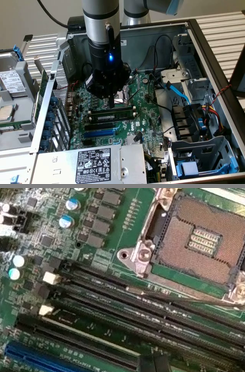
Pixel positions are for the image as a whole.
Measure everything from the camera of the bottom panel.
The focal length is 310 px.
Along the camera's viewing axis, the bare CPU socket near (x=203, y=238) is 21.0 cm out.
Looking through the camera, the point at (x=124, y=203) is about 21.0 cm away.
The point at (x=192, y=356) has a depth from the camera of 21.9 cm.
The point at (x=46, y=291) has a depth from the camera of 20.0 cm.
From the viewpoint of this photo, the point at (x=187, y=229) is 20.8 cm away.
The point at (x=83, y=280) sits 21.7 cm from the camera.
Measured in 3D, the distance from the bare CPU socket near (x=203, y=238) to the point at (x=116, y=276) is 6.6 cm.
